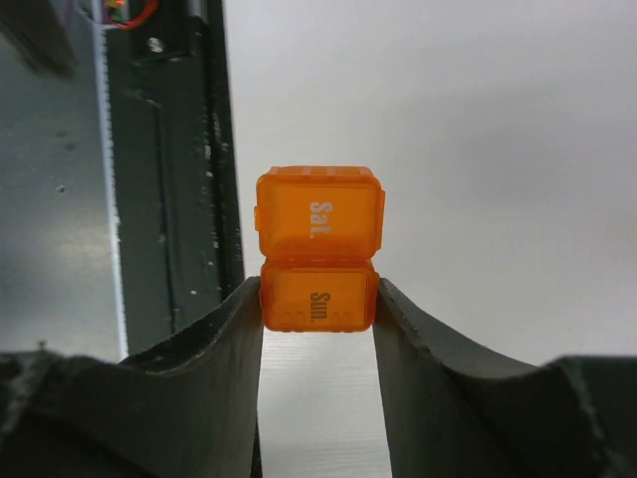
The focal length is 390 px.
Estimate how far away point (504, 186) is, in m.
0.373
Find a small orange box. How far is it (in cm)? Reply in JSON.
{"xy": [317, 213], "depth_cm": 13.1}
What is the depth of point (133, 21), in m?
0.434
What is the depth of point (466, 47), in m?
0.379
